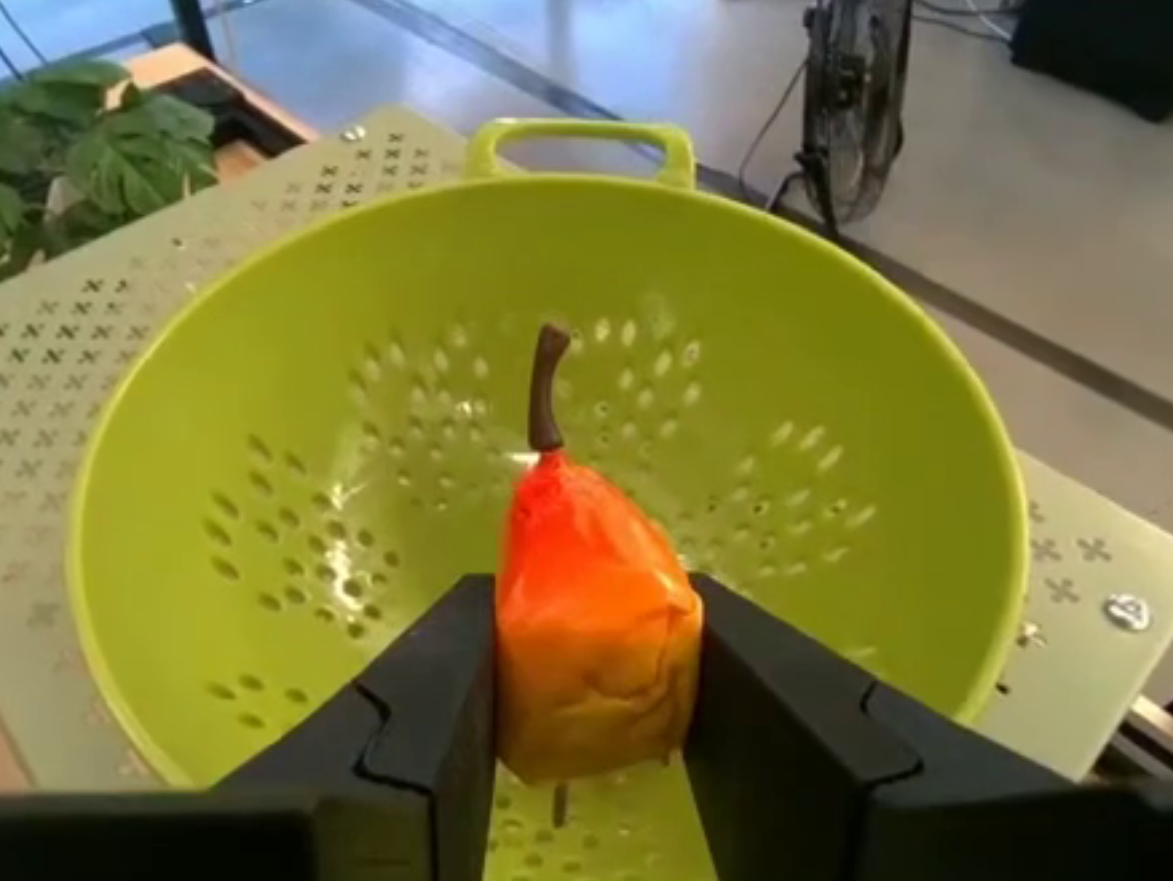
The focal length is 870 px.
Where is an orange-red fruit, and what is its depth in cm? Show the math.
Position in the image: (582, 617)
Edge pixels: (502, 569), (684, 569)
Size in the image = 684 - 502 = 182 px
True size ≈ 2.0 cm
Distance from the camera = focal length * true size / size in the image = 870 * 2.0 / 182 = 9.6 cm
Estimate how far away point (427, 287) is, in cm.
19.4
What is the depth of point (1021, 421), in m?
1.491
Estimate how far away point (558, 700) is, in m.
0.089
